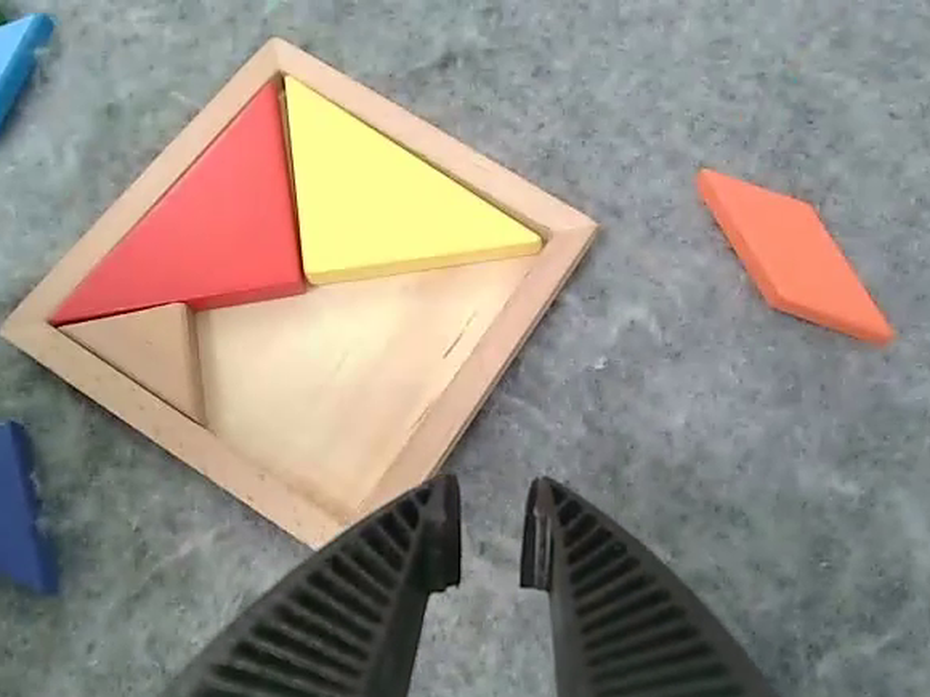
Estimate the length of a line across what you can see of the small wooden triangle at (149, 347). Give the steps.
Physical size ≈ 2.4 cm
Edge pixels: (130, 376), (179, 303)
Size in pixels = √((179 - 130)² + (376 - 303)²) = 88 px
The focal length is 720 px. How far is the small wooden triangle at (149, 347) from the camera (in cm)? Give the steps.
Depth = focal length · physical size / size in pixels = 720 · 2.4 / 88 = 19.6 cm
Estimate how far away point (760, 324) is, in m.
0.219
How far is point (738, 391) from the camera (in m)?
0.212
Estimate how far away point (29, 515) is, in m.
0.187
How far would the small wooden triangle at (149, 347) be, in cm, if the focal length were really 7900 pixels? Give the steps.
Depth = focal length · physical size / size in pixels = 7900 · 2.4 / 88 = 215.5 cm
